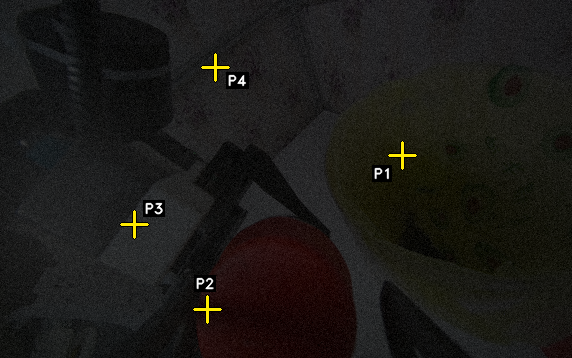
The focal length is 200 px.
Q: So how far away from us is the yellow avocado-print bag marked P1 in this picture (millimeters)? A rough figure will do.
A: around 357 mm
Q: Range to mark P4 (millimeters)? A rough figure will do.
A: around 600 mm
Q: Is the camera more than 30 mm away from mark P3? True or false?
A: true
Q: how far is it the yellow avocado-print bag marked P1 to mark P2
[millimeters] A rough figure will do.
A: around 374 mm
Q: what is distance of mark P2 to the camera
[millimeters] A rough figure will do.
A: around 79 mm
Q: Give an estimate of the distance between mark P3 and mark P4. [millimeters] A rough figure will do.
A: around 642 mm
